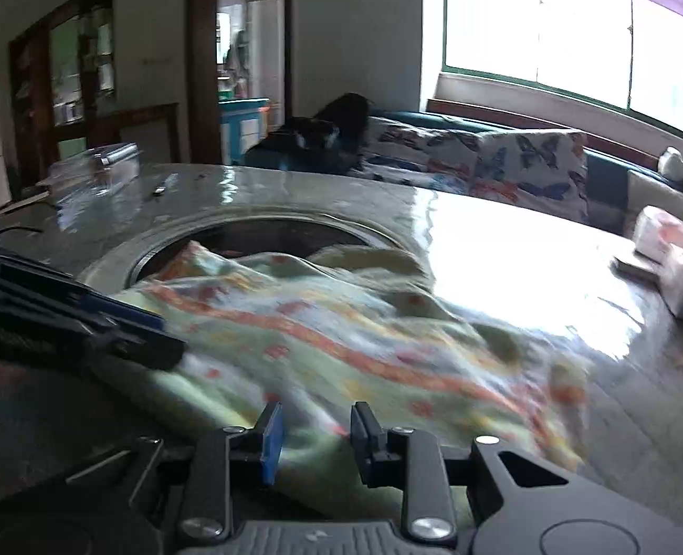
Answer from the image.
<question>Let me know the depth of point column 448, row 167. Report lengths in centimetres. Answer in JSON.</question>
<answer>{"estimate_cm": 178.7}</answer>
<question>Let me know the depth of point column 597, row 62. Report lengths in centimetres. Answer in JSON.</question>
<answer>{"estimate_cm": 197.6}</answer>
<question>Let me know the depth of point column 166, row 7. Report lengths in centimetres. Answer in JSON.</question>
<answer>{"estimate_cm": 215.0}</answer>
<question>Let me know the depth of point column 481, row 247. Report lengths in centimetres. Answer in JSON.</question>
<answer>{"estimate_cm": 40.1}</answer>
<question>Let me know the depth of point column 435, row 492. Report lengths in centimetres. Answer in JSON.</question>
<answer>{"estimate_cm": 6.5}</answer>
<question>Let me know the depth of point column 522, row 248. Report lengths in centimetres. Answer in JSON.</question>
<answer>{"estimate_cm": 40.9}</answer>
